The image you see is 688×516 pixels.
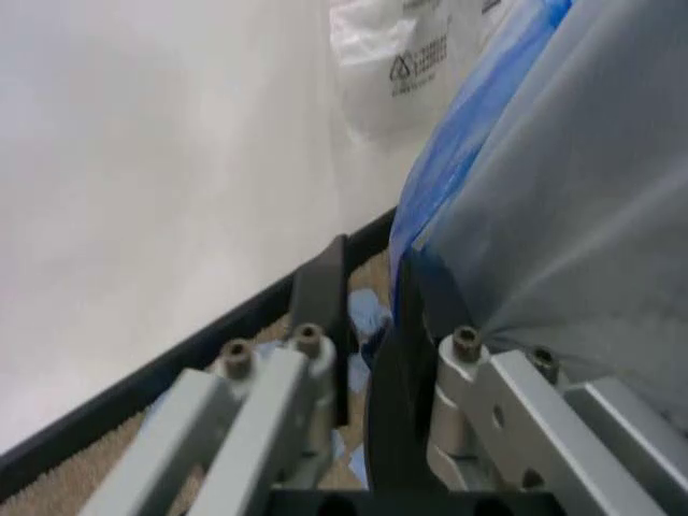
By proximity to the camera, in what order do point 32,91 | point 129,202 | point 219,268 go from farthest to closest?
point 219,268, point 129,202, point 32,91

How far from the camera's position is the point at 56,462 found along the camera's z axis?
1.347 ft

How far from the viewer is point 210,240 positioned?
38.3 cm

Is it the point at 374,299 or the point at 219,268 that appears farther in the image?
the point at 374,299

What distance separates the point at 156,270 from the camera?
1.199ft

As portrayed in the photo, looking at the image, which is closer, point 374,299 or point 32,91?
point 32,91

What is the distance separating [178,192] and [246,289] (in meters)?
0.139

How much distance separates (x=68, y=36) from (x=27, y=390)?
0.280 meters

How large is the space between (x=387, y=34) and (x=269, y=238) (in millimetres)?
216

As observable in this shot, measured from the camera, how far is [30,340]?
13.09 inches

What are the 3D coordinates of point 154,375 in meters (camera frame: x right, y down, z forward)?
(-0.229, 0.109, 0.426)

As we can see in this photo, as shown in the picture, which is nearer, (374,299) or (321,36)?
(321,36)

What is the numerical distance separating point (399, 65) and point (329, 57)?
2.77 inches

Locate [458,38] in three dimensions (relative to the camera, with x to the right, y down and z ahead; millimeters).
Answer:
(138, -193, 408)

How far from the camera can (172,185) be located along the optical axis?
0.330m

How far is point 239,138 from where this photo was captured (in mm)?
343

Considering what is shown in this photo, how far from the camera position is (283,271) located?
0.467 meters

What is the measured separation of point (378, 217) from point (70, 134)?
0.367 m

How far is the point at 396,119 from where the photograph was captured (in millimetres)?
358

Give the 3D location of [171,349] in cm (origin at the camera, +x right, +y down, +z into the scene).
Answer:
(-20.9, 8.5, 42.9)

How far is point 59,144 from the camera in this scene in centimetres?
26.8

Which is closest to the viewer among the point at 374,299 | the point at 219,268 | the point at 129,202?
the point at 129,202

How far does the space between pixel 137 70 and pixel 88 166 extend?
0.241ft
